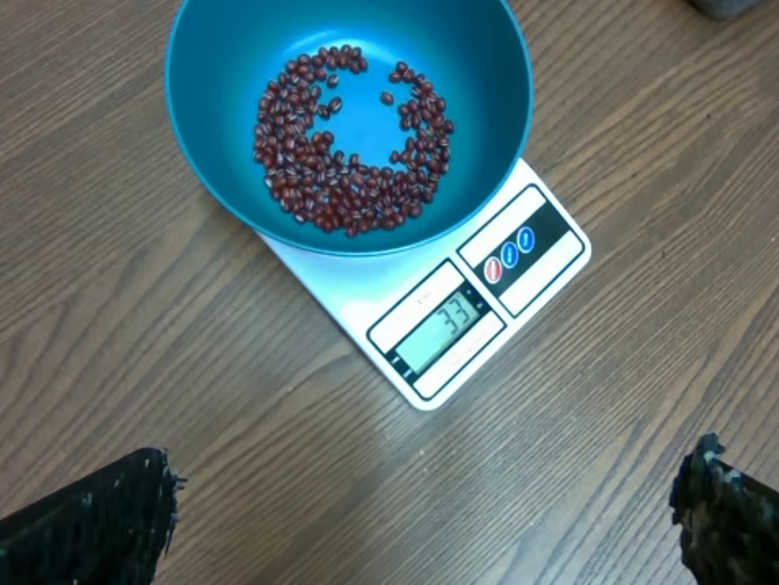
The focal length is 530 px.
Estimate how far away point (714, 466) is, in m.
0.09
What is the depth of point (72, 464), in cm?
29.4
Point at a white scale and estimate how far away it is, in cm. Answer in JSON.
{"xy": [428, 304], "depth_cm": 31.3}
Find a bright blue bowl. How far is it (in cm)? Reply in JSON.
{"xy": [454, 35], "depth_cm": 29.1}
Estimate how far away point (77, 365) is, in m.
0.30
